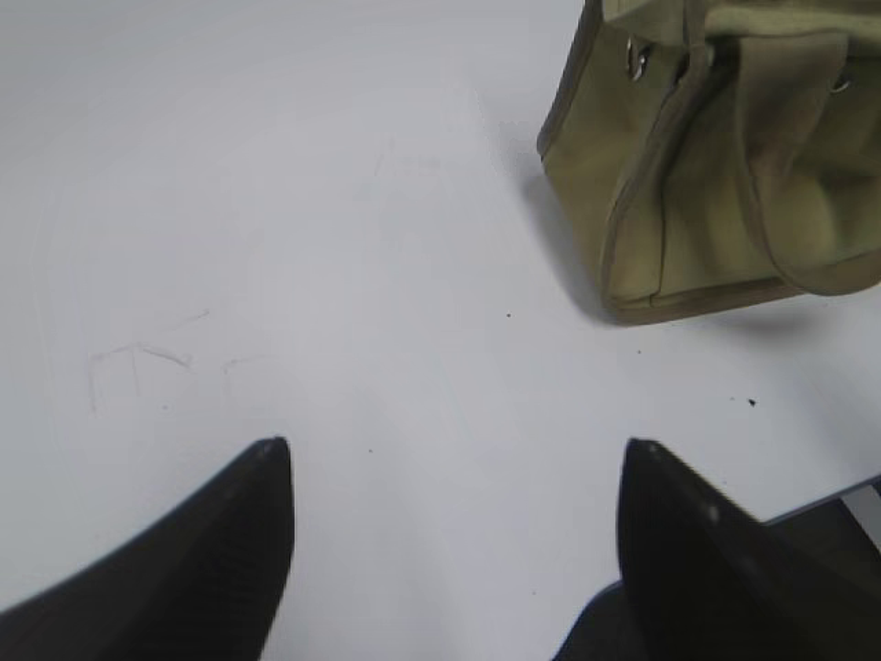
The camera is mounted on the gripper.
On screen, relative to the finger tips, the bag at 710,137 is higher.
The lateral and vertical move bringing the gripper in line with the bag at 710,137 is 10.3 cm right and 4.2 cm up.
